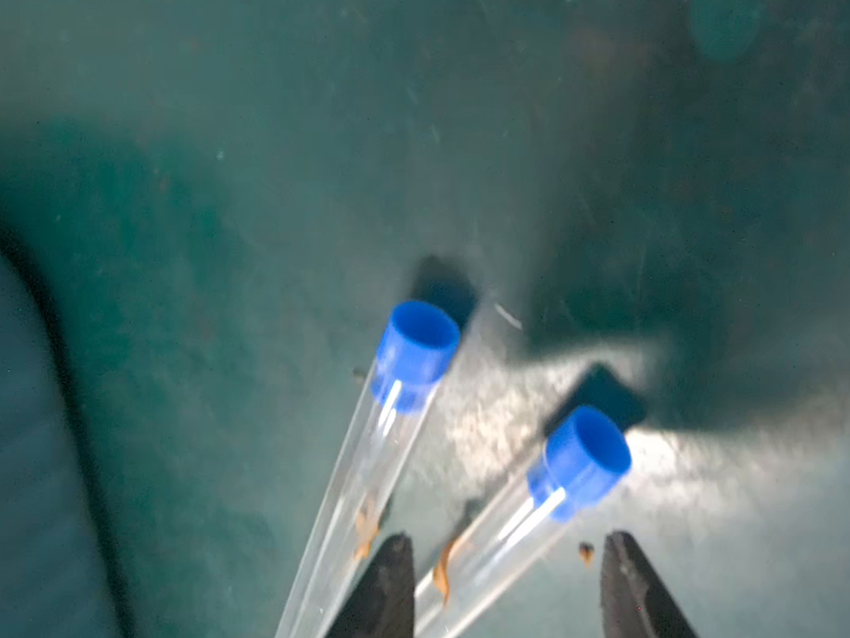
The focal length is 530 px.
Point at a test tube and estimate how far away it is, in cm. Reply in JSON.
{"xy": [579, 465], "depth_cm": 10.4}
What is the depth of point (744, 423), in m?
0.108
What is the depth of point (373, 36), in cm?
11.0
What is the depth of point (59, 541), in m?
0.163
